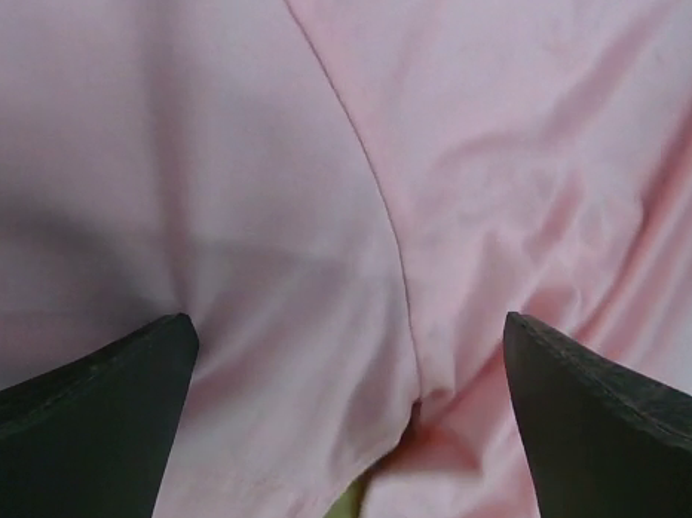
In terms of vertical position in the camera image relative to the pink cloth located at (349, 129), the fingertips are further down.
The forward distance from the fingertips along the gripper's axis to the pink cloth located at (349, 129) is 4.9 centimetres.
